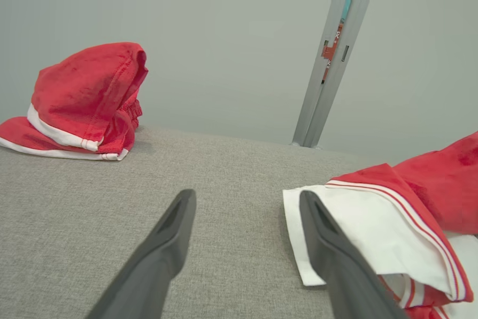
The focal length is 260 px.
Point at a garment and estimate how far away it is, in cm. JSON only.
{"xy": [79, 124], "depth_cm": 28.8}
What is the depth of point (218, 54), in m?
0.611
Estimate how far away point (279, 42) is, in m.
0.596
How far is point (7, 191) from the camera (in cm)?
24.0
